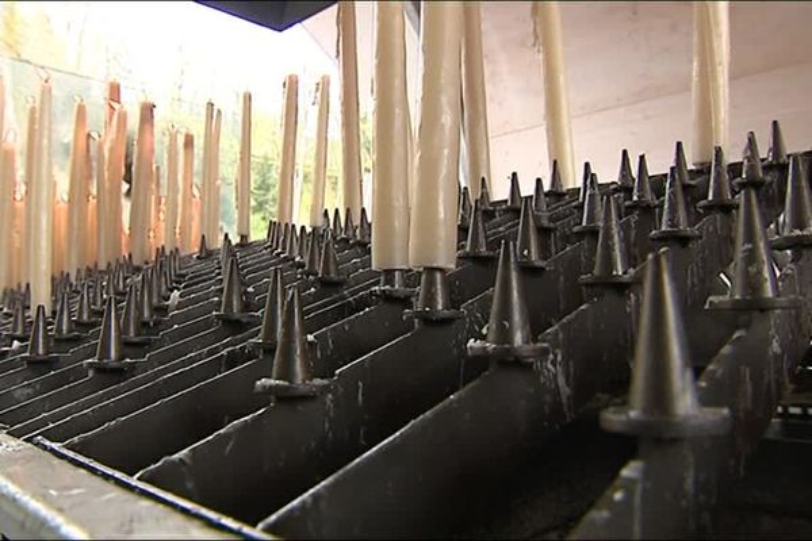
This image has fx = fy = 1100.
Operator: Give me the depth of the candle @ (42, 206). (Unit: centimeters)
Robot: Roughly 123.6 centimeters from the viewpoint.
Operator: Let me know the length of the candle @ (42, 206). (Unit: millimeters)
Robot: Approximately 255 millimeters.
